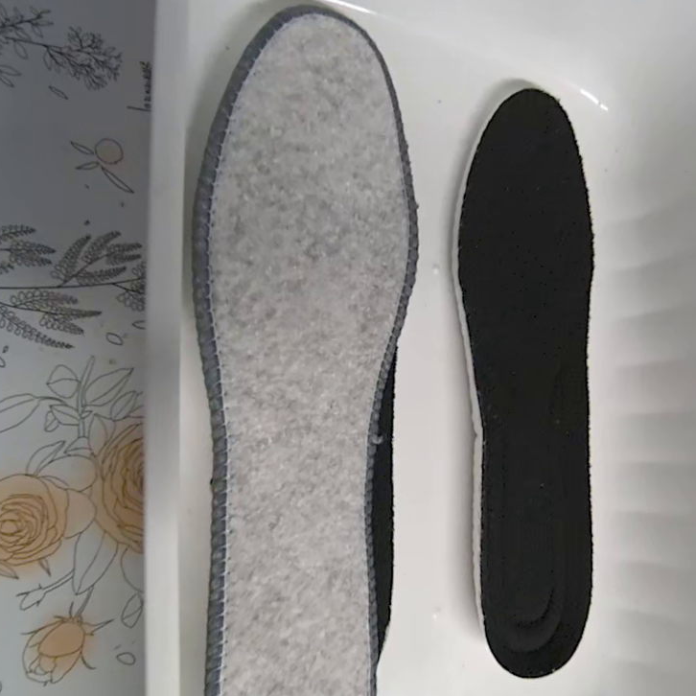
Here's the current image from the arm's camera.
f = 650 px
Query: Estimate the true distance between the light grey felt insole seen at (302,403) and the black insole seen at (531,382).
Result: 0.111 meters
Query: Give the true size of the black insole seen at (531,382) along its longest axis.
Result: 0.236 meters
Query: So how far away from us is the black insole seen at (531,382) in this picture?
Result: 0.276 meters
